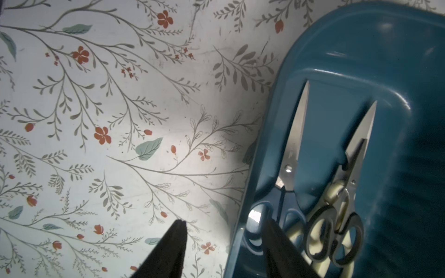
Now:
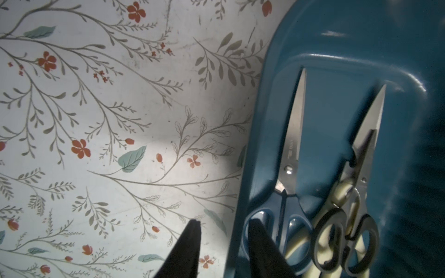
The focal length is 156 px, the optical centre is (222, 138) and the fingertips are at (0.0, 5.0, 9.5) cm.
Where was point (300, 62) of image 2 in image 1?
[305, 75]
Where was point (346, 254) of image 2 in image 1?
[334, 247]
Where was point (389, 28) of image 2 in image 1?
[381, 55]
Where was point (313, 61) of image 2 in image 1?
[316, 75]
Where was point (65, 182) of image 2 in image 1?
[85, 164]
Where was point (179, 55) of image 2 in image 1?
[199, 59]
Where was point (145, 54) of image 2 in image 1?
[169, 56]
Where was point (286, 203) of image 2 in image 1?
[284, 198]
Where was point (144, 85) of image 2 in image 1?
[166, 83]
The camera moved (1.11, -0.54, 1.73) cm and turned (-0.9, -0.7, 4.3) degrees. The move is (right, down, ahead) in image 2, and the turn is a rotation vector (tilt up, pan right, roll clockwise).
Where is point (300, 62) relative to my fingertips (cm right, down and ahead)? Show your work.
In image 1: (305, 75)
Lens distortion: small
With the camera's turn undone = (305, 75) rotated by (0.9, 0.7, -4.3) degrees = (303, 65)
Parallax in x = 303 - 300 = 3 px, too small to triangulate
Depth ≈ 12.4 cm
Right of the camera ≈ 6.2 cm
Down from the camera ≈ -5.7 cm
From the fingertips = (right, down, depth) - fingertips = (6.2, -5.7, 12.4) - (0.0, 5.0, 9.5) = (6.2, -10.7, 2.9) cm
Is that point where the fingertips would close? no
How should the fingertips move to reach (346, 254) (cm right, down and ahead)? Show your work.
In image 1: (334, 247)
Lens distortion: small
With the camera's turn undone = (334, 247) rotated by (0.9, 0.7, -4.3) degrees = (344, 236)
Parallax in y = 236 - 254 = -18 px
Pixels from centre = 236 - 138 = 98 px
Depth = (focal length × move down - pixels from centre × move ahead) / parallax = (156 × (-0.54) - 98 × 1.73) / (-18) = (-84.24 - 169.54) / (-18) = -253.78 / (-18) = 14.1 cm
Right of the camera ≈ 11.3 cm
Down from the camera ≈ 9.9 cm
From the fingertips = (right, down, depth) - fingertips = (11.3, 9.9, 14.1) - (0.0, 5.0, 9.5) = (11.3, 4.9, 4.6) cm
Is that point where the fingertips would close? no
